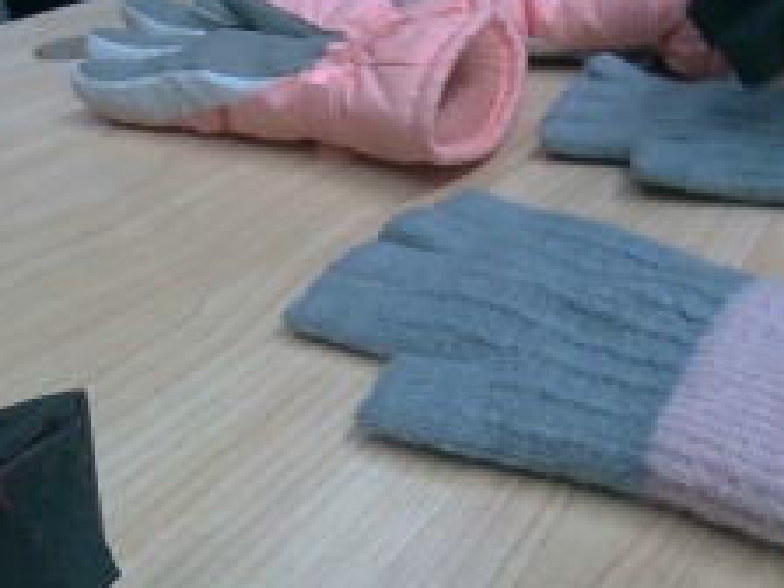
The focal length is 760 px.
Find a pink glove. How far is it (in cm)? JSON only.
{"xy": [372, 71], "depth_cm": 26.8}
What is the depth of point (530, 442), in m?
0.166
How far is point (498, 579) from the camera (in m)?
0.150
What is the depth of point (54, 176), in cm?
29.8
